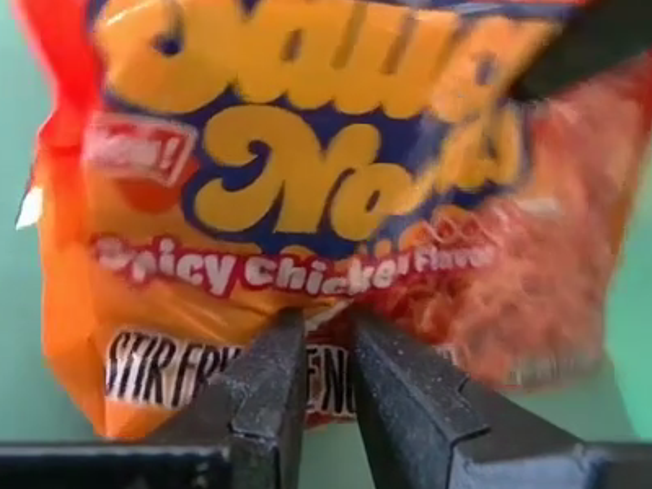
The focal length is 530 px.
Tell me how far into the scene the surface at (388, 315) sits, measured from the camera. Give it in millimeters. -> 103 millimeters.
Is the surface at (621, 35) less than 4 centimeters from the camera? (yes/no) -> No.
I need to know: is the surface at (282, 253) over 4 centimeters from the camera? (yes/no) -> Yes.
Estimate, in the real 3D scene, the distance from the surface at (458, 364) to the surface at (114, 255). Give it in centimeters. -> 6.9 centimeters.
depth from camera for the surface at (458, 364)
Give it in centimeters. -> 10.8 centimeters.
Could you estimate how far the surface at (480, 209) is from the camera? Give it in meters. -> 0.103 meters.
